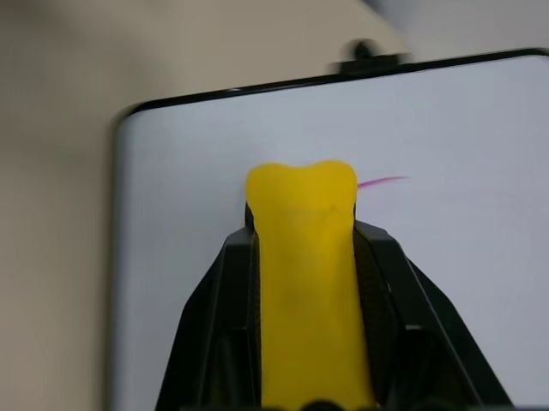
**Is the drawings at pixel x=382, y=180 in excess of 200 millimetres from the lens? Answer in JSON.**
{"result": false}

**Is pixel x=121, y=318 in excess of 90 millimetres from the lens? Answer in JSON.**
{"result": true}

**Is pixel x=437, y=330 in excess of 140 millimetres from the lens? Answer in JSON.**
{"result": false}

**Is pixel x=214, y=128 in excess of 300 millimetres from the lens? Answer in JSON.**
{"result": false}

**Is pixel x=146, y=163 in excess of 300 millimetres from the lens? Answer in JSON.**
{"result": false}

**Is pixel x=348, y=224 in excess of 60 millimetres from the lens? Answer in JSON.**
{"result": true}

